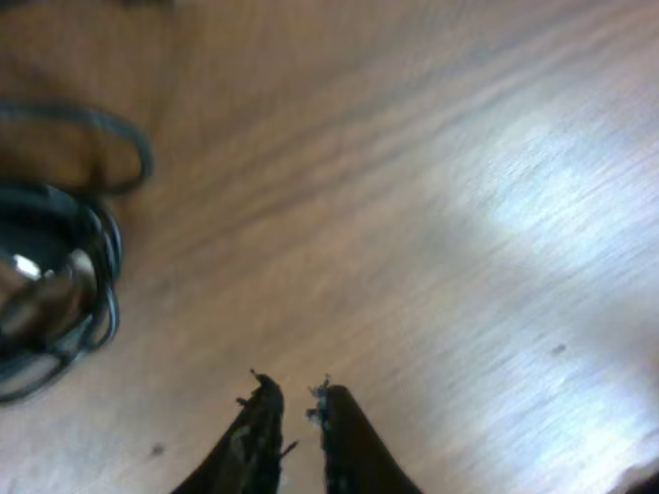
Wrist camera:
For the surface at (557, 280) and the surface at (242, 157), whose distance to the camera is larger?
a) the surface at (242, 157)
b) the surface at (557, 280)
b

When you look at this photo, can you tell me which of the two, the surface at (485, 205) or the surface at (208, 291), is positioned farther away from the camera that took it?
a) the surface at (208, 291)
b) the surface at (485, 205)
b

I want to know how far the surface at (524, 181) is from the camera.
a) 0.222 m
b) 0.765 m
c) 0.412 m
a

Let me know whether the surface at (295, 191) is farther from the camera than 0.14 m.
a) Yes
b) No
a

What's the depth to the surface at (86, 121)?
a) 0.263 m
b) 0.154 m
b

